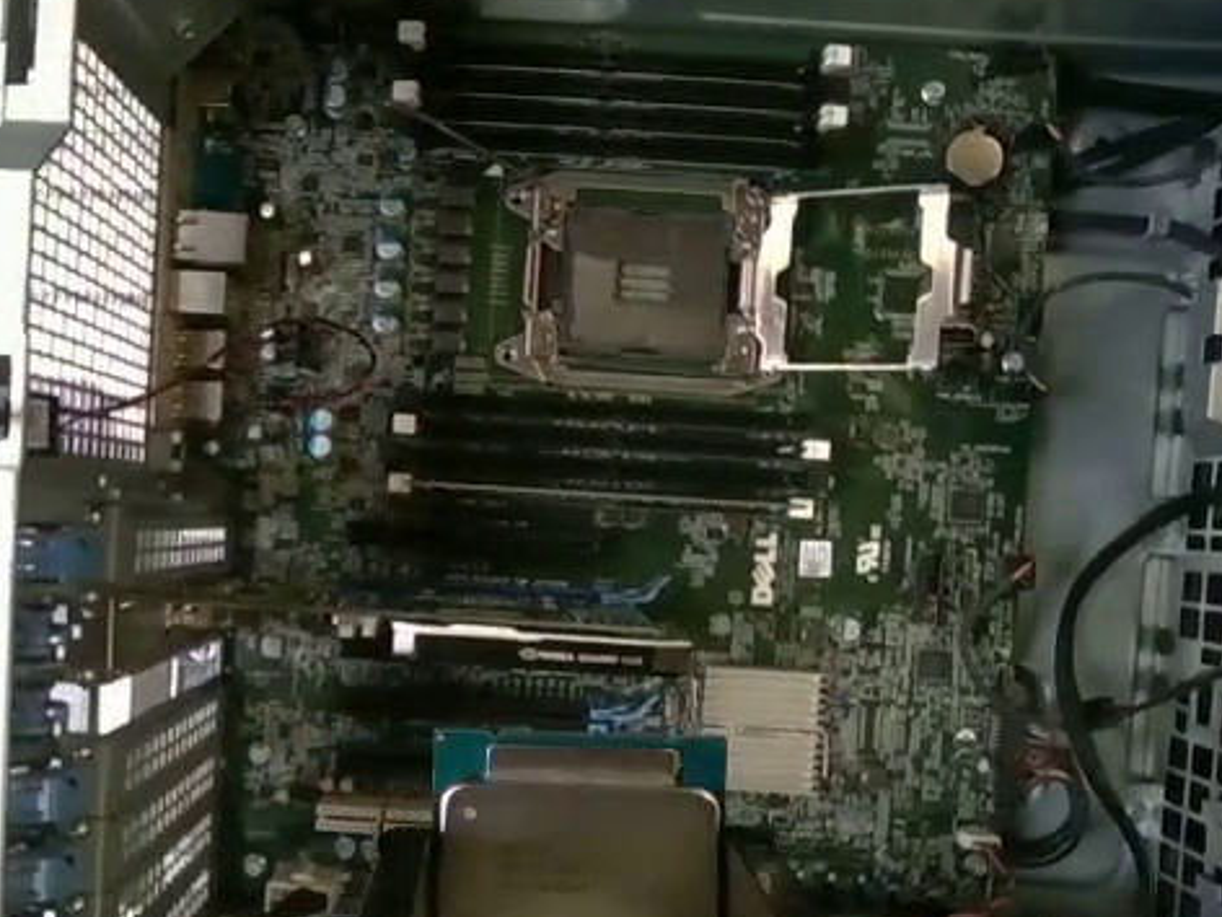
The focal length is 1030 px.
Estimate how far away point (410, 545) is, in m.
0.372
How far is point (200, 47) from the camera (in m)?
0.319
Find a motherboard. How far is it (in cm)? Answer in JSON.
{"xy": [614, 418], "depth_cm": 36.8}
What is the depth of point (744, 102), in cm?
36.4
